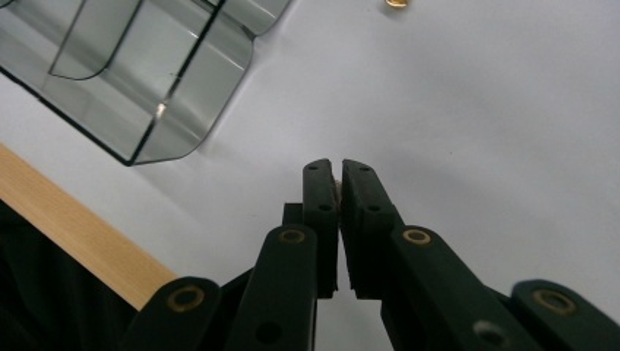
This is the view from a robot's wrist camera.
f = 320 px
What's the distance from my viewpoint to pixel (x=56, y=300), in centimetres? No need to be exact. 23cm
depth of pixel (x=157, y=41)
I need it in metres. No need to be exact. 0.14m
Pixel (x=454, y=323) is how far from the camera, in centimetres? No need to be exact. 5cm
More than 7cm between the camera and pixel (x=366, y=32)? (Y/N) Y
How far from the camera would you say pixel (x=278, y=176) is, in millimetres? 143mm
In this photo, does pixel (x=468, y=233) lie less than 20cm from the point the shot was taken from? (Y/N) Y
